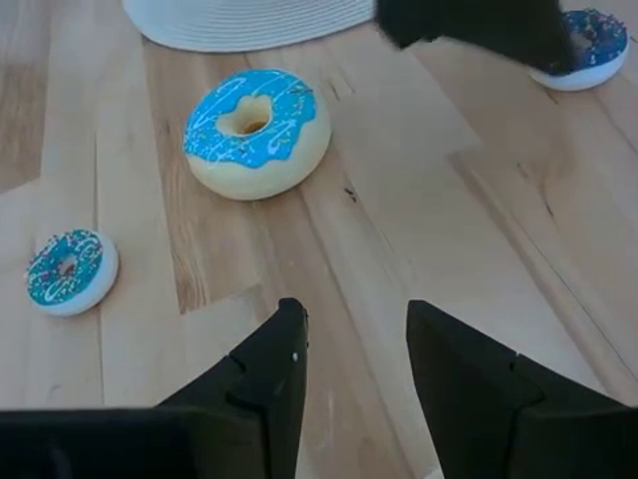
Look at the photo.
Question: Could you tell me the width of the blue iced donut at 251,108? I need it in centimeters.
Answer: 7.5 cm.

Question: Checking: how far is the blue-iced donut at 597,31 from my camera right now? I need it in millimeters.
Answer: 219 mm.

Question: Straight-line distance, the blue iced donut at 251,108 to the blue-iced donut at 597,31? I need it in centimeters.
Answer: 18.4 cm.

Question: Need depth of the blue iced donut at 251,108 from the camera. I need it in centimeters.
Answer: 24.1 cm.

